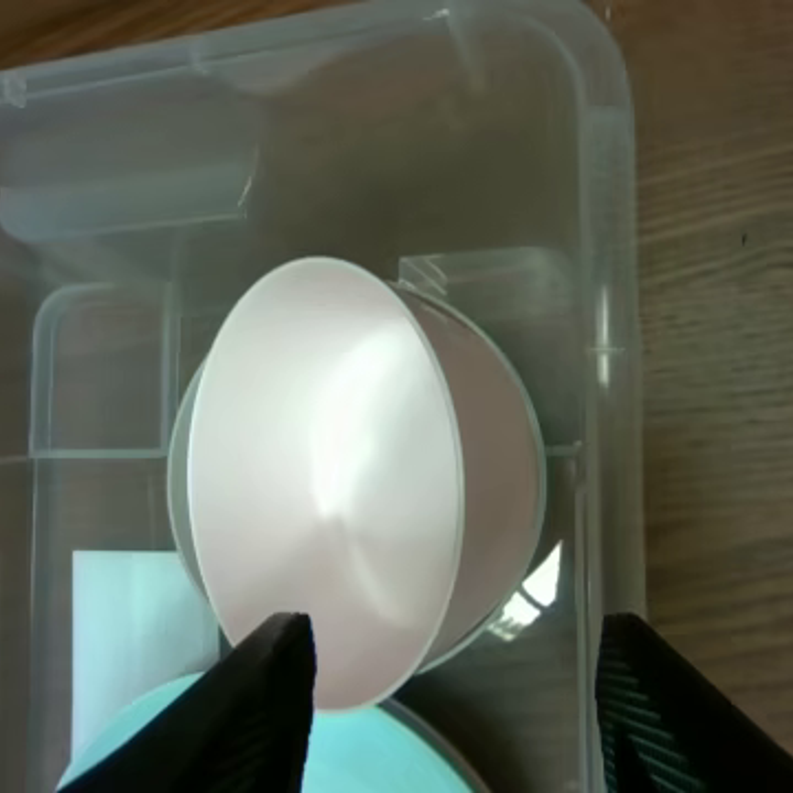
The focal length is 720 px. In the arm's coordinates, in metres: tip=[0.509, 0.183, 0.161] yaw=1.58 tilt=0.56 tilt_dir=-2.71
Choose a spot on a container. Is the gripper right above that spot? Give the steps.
Container: at (20, 223)
Where the gripper would land: (561, 527)
Error right in the picture ≈ -0.149 m
Error up in the picture ≈ 0.092 m
Picture right, in the arm's axes = (cos(yaw), sin(yaw)) = (cos(1.58), sin(1.58)) = (-0.009, 1.000)
Picture up, in the arm's axes = (-sin(yaw), cos(yaw)) = (-1.000, -0.009)
Move = error right × picture right + error up × picture up = -0.149 × (-0.009, 1.000) + 0.092 × (-1.000, -0.009) = (-0.091, -0.150) m
Target = tip + move = (0.509, 0.183) + (-0.091, -0.150) = (0.418, 0.033) m
Distance to move = √((-0.091)² + (-0.150)²) = 0.175 m
Lined up (within 0.02 m)? 0.175 ≥ 0.02, so no
